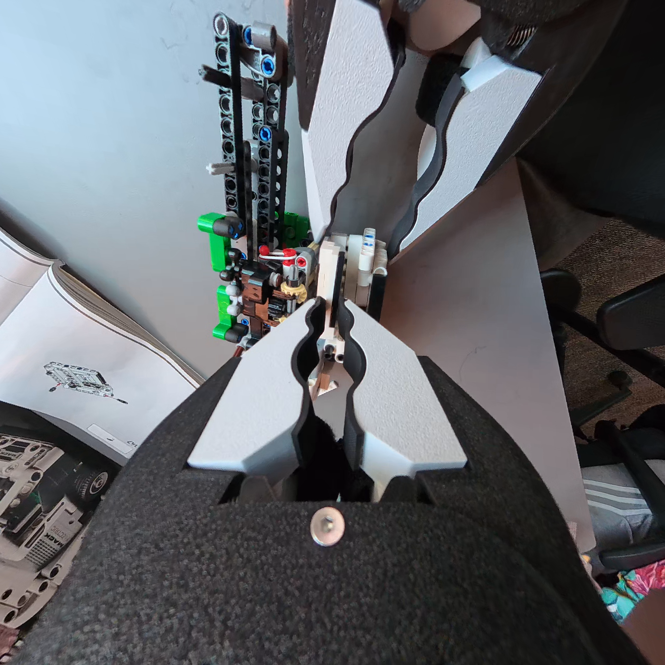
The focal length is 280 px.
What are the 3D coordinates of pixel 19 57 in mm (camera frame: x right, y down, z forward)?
(-191, -168, 170)

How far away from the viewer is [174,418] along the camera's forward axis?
7.4 centimetres

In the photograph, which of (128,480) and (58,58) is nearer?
(128,480)

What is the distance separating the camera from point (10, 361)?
0.862 ft

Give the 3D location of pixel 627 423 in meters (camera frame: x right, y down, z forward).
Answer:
(1.348, 0.414, 1.275)

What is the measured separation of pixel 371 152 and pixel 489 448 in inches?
7.56

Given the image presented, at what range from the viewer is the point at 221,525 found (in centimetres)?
5.0

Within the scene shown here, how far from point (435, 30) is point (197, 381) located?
30.2 cm

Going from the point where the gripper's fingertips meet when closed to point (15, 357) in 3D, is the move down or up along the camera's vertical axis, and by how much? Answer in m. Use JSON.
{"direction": "down", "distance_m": 0.038}

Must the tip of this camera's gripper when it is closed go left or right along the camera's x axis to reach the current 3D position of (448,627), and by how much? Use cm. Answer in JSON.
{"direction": "right", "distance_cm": 1.6}

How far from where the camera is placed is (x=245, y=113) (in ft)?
0.533

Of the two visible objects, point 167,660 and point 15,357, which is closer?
point 167,660

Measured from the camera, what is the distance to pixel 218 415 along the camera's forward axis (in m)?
0.075

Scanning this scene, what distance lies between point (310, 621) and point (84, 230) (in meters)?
0.290

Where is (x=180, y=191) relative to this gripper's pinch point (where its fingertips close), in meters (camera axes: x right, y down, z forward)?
(-0.111, -0.089, 0.052)

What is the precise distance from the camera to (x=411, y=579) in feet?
0.143

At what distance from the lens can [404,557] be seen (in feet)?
0.151

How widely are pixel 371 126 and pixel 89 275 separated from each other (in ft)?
0.837

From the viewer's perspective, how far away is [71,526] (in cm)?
30.4

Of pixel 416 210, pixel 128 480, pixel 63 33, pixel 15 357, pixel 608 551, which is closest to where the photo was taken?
pixel 128 480

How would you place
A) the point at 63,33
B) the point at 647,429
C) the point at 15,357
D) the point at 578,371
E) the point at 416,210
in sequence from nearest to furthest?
the point at 416,210 < the point at 63,33 < the point at 15,357 < the point at 647,429 < the point at 578,371

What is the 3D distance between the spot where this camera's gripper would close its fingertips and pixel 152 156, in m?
0.170

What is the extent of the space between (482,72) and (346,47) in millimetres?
50

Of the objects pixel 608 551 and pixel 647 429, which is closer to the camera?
pixel 608 551

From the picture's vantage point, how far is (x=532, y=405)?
0.964 feet

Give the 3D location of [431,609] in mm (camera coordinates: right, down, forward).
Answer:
(14, 41, 41)

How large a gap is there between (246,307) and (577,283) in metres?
1.198
